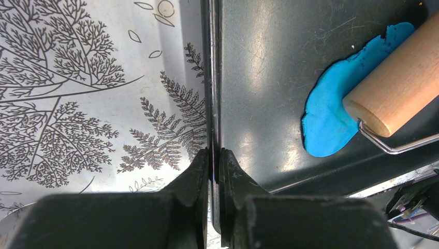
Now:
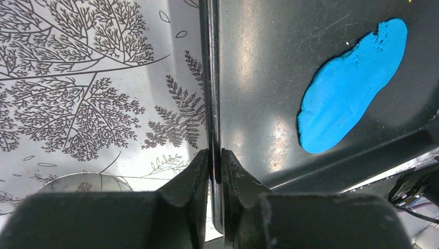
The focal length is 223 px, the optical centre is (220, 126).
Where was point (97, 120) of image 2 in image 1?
[65, 145]
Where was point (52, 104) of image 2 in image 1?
[11, 130]
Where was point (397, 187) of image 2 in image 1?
[396, 200]
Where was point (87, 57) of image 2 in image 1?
[47, 80]
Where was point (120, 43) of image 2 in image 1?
[85, 65]
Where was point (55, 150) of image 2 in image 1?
[18, 177]
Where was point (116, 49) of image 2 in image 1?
[81, 71]
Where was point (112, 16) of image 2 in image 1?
[73, 37]
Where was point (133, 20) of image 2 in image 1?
[98, 40]
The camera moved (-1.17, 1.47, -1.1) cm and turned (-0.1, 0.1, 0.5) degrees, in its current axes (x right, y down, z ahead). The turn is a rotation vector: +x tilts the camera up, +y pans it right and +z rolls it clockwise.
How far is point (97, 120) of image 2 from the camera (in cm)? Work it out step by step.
Match in image 1: (65, 145)
Lens distortion: small
Corrected for the turn = (65, 145) rotated by (0.1, -0.1, -0.5) degrees = (65, 146)
Shift in x = 65 − 97 = -32 px
Pixels from centre = 65 − 220 = -155 px
Depth = (focal length × move right − pixels from centre × move ahead) / shift = (223 × (-1.17) − (-155) × (-1.1)) / (-32) = (-260.91 − 170.5) / (-32) = -431.41 / (-32) = 13.5 cm
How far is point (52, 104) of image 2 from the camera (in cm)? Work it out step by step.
Match in image 1: (11, 130)
Lens distortion: small
Corrected for the turn = (11, 130) rotated by (0.1, -0.1, -0.5) degrees = (10, 131)
Shift in x = 10 − 52 = -42 px
Pixels from centre = 10 − 220 = -210 px
Depth = (focal length × move right − pixels from centre × move ahead) / shift = (223 × (-1.17) − (-210) × (-1.1)) / (-42) = (-260.91 − 231) / (-42) = -491.91 / (-42) = 11.7 cm
